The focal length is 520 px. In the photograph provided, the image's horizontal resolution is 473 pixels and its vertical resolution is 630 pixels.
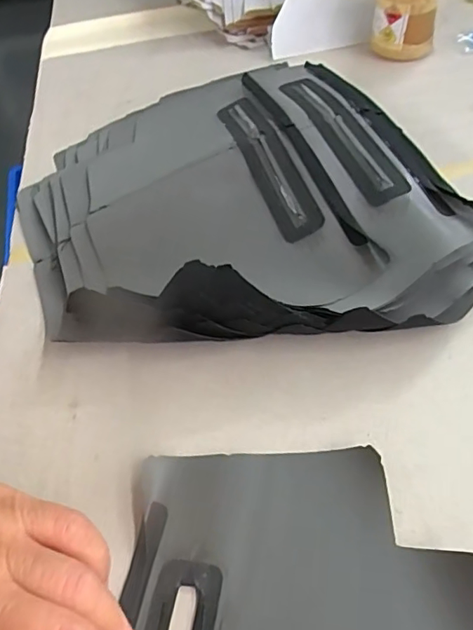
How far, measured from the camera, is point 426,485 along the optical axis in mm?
261

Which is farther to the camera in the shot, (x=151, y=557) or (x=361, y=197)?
(x=361, y=197)

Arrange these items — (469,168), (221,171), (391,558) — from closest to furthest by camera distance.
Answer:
(391,558) < (221,171) < (469,168)

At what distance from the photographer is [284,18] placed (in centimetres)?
54.9

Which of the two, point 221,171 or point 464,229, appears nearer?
point 464,229

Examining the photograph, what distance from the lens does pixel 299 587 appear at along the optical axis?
0.241m

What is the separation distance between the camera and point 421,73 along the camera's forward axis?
1.709 ft

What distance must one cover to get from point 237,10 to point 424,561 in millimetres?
593

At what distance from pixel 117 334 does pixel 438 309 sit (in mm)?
191

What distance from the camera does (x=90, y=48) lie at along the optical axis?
2.197 ft

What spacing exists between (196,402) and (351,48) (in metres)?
0.464

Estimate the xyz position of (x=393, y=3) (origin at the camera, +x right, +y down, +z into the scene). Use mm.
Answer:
(160, -318, 507)

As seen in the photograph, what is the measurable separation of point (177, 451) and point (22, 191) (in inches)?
11.39

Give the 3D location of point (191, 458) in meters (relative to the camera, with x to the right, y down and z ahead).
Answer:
(-0.023, 0.075, 0.283)

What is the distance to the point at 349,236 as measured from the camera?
12.57 inches

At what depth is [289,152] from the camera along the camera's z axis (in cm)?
35.7

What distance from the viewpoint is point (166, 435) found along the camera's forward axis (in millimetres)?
294

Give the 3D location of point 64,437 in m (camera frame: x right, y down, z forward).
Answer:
(-0.095, 0.067, 0.302)

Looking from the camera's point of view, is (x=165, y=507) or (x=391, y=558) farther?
(x=165, y=507)

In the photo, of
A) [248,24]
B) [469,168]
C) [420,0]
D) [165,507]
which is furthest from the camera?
[248,24]

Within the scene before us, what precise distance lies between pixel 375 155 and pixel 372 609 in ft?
0.851

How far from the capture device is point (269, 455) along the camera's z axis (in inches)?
11.04

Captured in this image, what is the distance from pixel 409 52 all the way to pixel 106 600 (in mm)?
550
